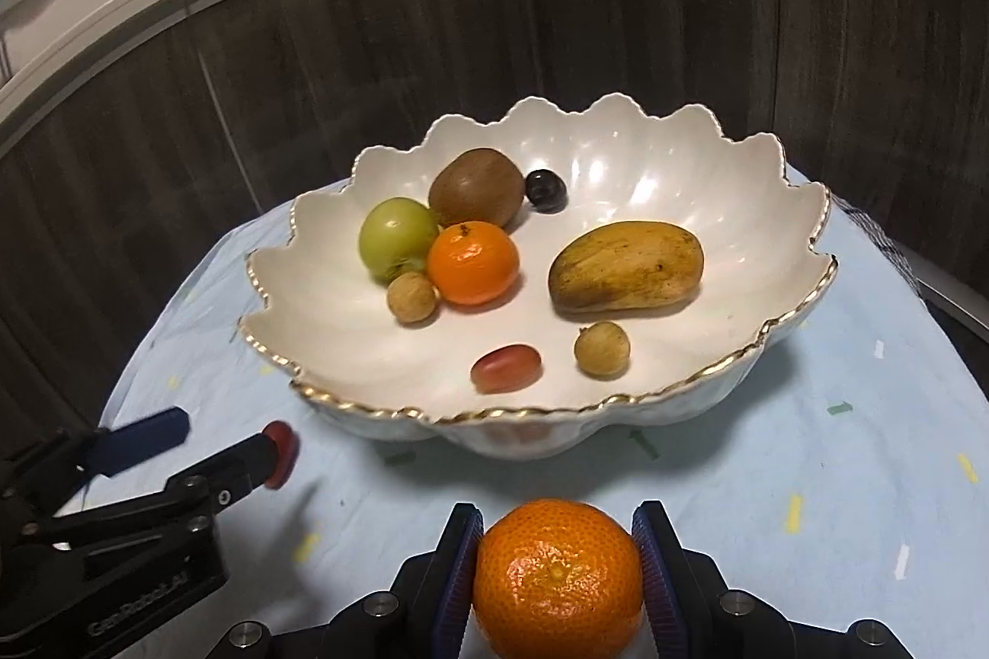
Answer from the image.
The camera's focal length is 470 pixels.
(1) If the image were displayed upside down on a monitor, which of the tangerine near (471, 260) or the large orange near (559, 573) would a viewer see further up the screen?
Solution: The large orange
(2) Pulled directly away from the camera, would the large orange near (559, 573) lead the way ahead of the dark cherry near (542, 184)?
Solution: No
